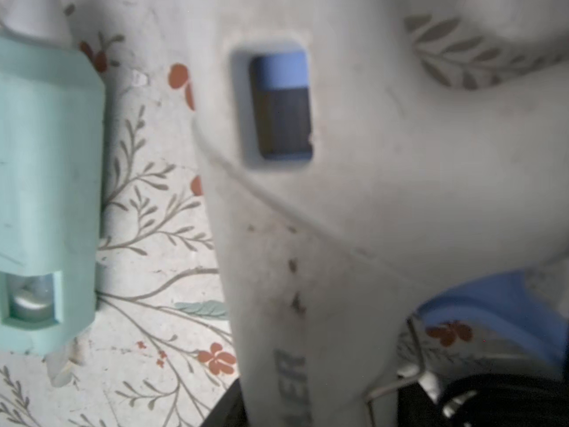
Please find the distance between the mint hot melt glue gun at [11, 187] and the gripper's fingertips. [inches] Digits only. 4.2
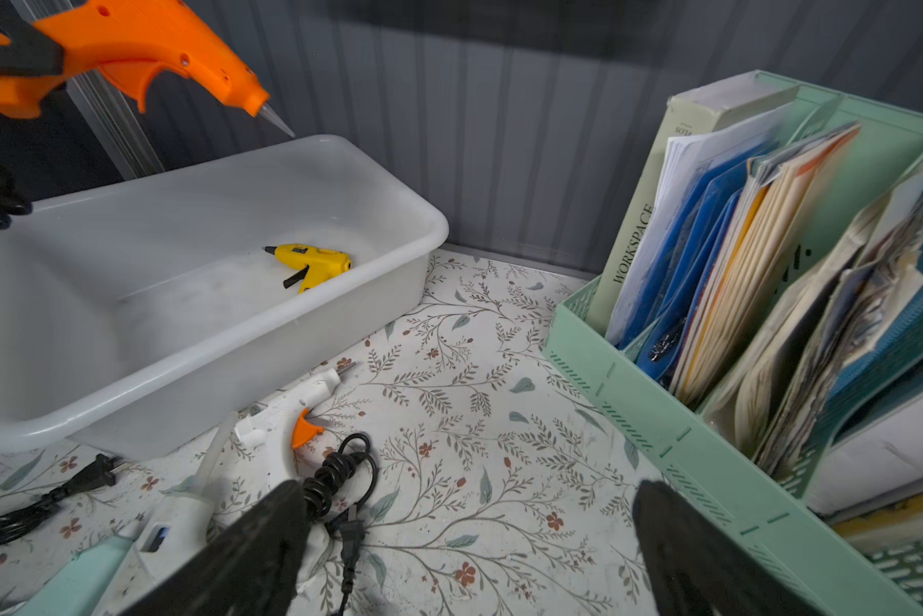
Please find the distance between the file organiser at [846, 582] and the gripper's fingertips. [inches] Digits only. 13.4
